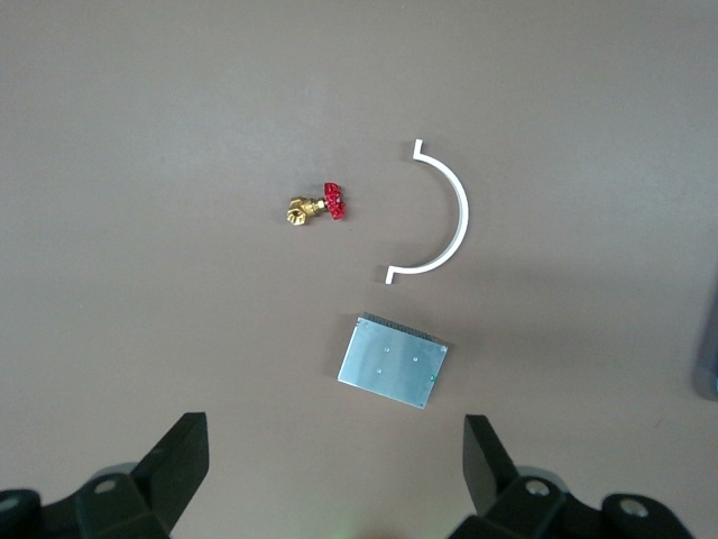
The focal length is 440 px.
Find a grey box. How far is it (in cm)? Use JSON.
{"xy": [393, 359], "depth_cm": 60.5}
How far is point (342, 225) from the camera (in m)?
0.62
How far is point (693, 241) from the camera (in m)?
0.60
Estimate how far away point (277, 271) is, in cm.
63.1
